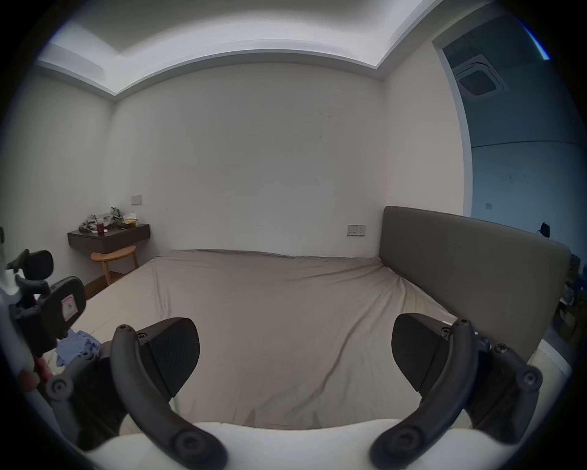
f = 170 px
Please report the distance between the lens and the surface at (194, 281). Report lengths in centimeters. 93.4
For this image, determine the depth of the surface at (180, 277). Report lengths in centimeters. 93.8
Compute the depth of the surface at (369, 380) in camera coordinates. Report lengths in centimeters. 38.0
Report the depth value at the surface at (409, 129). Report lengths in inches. 40.4
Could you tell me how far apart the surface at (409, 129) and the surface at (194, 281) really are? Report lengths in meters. 1.918
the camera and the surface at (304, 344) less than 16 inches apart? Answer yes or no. No.
